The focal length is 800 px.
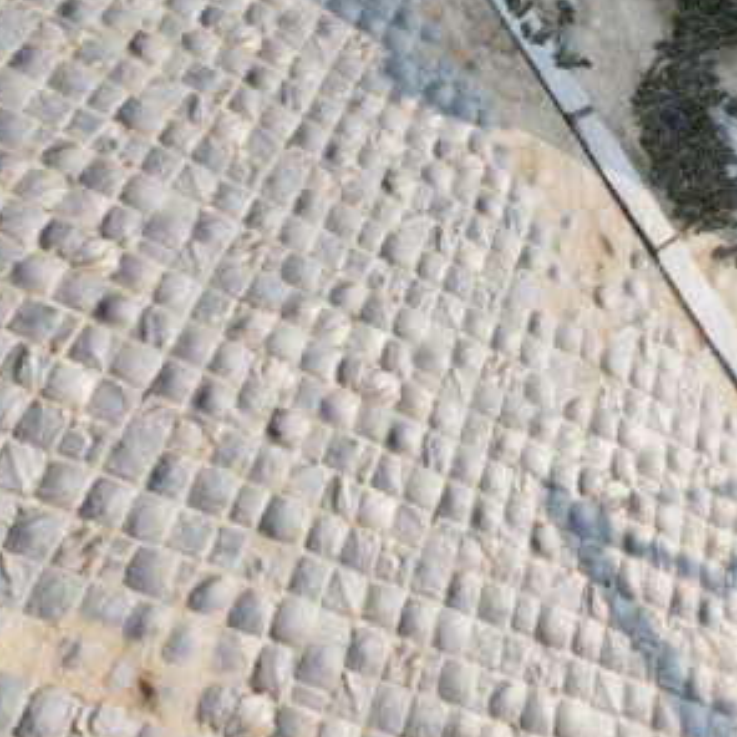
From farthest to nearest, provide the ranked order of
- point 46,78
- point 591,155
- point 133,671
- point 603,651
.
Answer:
point 591,155, point 603,651, point 46,78, point 133,671

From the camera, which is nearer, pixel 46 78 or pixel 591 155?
pixel 46 78

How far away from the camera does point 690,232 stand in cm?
698

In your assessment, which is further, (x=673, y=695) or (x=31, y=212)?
(x=673, y=695)

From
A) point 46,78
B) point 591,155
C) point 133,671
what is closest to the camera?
point 133,671

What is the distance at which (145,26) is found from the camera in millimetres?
5723

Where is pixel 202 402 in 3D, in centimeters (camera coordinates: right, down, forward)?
(-97, 16, 535)

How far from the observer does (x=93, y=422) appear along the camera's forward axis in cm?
514

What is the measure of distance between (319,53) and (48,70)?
6.17 ft

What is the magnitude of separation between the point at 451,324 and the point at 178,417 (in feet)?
6.45

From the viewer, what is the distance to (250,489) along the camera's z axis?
210 inches

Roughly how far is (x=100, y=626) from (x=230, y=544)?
0.74 metres

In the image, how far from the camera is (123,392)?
5.22 m

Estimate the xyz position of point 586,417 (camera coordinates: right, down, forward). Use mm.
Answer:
(1713, 370, 6196)

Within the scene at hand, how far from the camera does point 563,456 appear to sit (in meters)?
6.07

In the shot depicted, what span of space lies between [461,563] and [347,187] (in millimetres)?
2763

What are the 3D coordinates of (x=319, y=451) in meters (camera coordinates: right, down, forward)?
(-0.27, 0.50, 5.51)

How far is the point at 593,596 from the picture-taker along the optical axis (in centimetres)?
590

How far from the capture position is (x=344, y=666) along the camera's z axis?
209 inches

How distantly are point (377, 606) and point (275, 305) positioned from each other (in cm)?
202

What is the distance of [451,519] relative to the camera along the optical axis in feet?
18.7

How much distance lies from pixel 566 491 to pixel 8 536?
3494 mm

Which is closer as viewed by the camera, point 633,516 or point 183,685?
point 183,685
